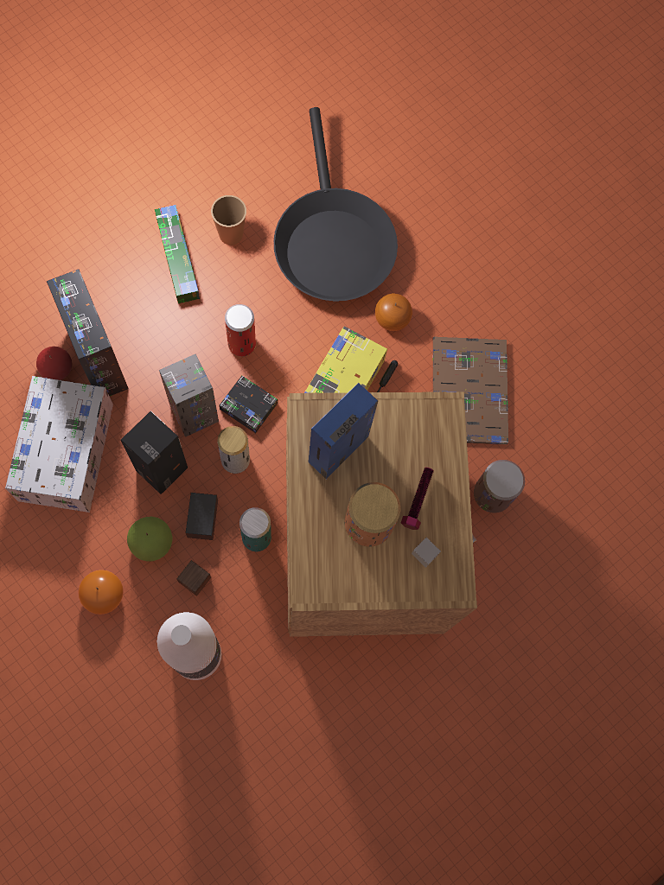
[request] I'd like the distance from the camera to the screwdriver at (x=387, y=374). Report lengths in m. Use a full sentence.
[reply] The screwdriver at (x=387, y=374) lies at roughly 2.07 metres from the camera.
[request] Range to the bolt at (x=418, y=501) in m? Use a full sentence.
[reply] Measured from the camera, the bolt at (x=418, y=501) is 1.64 metres away.
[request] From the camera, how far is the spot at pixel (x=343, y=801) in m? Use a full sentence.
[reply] From where the picture was taken, the spot at pixel (x=343, y=801) is about 1.86 metres away.
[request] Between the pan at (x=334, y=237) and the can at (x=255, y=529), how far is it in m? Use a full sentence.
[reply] A string stretched from the can at (x=255, y=529) to the pan at (x=334, y=237) would measure 0.64 metres.
